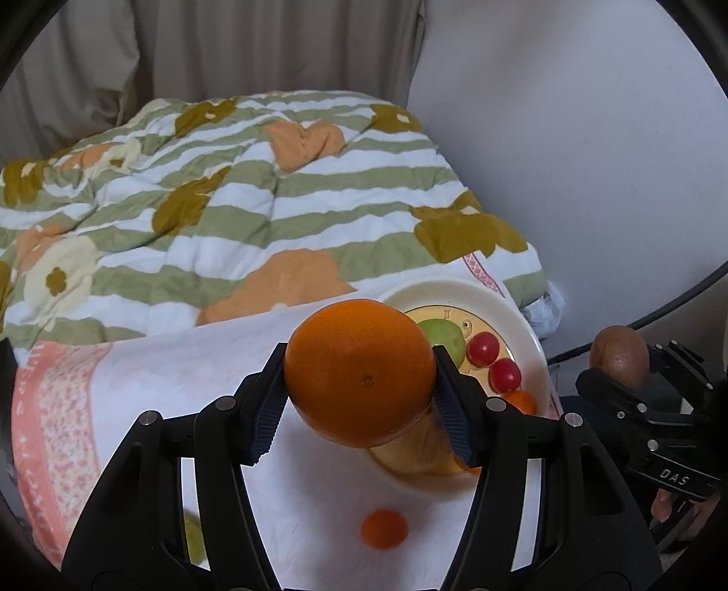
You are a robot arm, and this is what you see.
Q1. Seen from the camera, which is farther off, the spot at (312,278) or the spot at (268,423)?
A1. spot at (312,278)

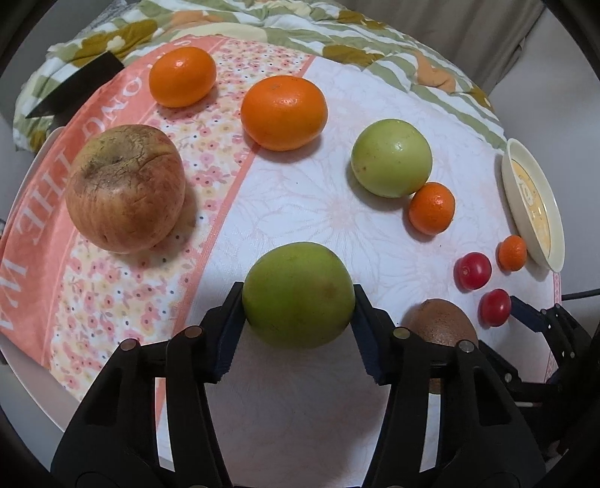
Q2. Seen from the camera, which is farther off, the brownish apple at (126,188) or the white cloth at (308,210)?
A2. white cloth

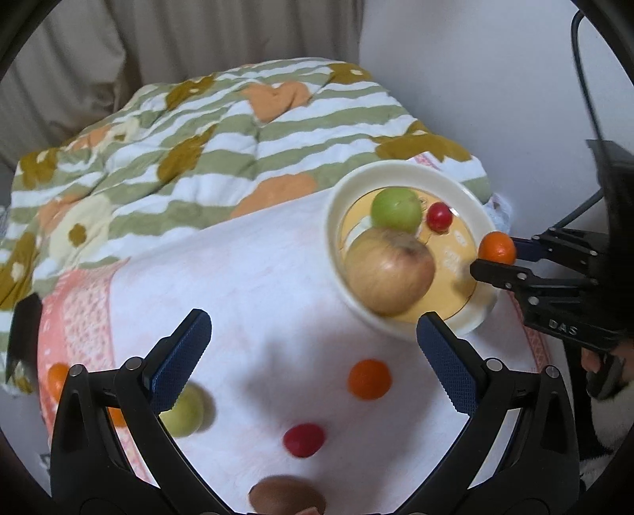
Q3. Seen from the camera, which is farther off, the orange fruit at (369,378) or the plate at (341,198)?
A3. plate

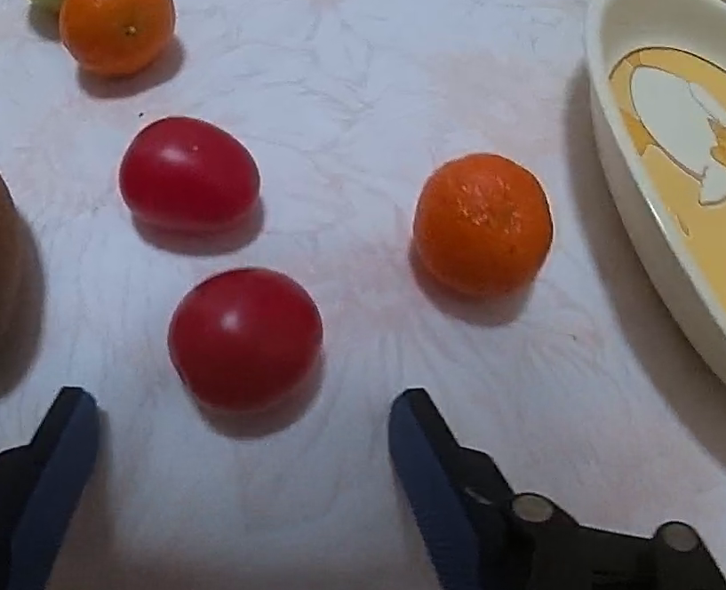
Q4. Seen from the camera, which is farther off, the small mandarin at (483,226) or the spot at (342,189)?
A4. spot at (342,189)

